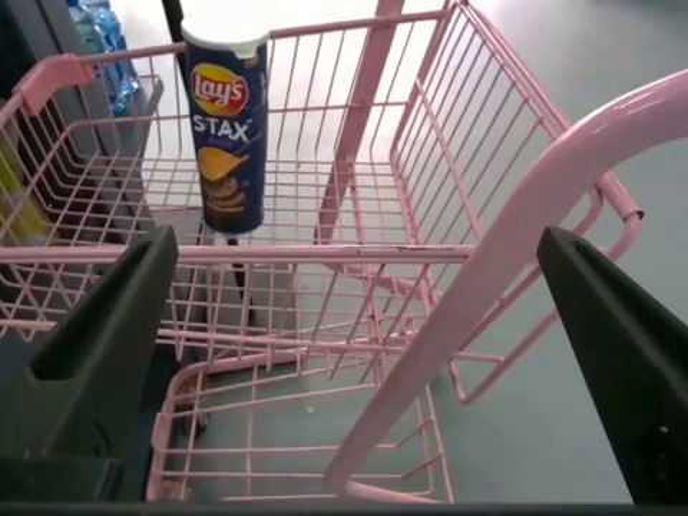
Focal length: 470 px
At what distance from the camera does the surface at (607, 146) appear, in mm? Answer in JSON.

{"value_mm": 185}

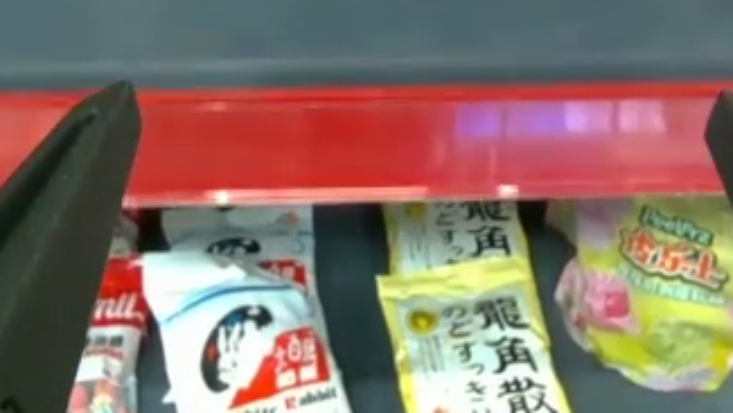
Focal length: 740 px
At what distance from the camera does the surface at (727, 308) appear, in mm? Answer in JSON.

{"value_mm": 535}

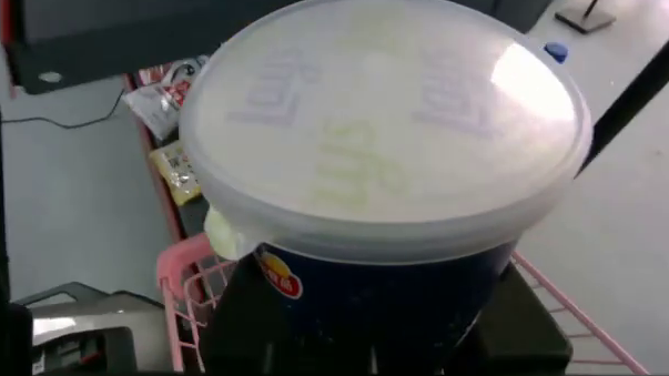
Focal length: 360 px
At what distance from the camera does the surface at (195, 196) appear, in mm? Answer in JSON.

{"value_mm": 622}

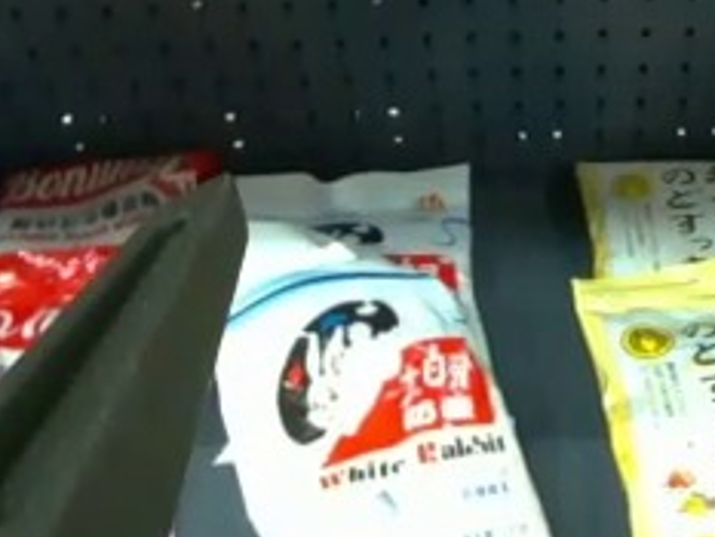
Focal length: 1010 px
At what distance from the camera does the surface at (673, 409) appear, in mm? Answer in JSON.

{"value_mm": 454}

